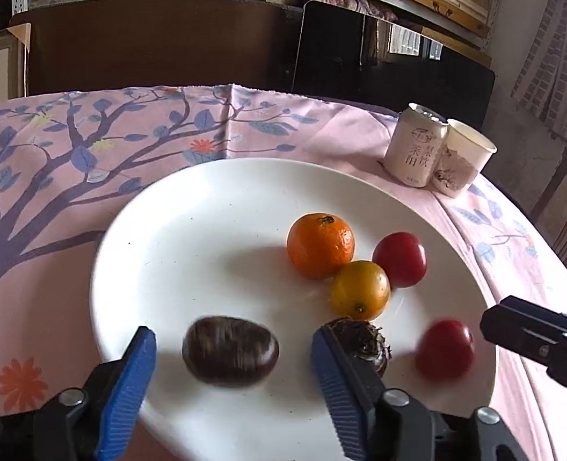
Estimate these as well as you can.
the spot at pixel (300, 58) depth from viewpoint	959 mm.
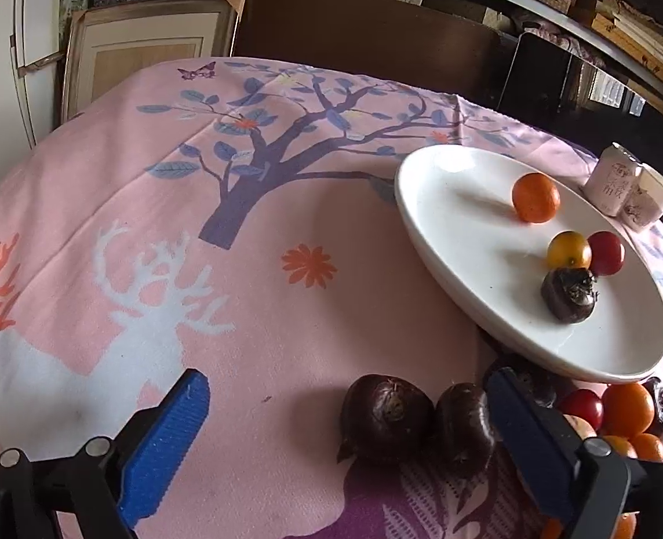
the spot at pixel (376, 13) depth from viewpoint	882 mm.
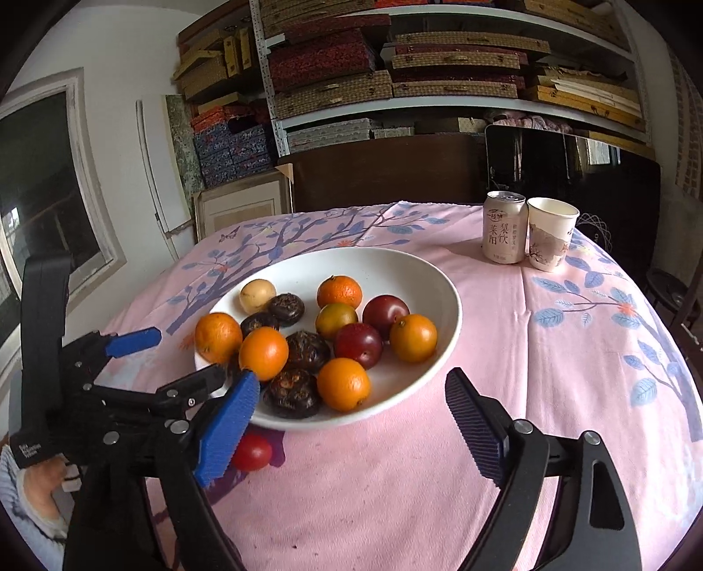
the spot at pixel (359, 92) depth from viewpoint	885 mm.
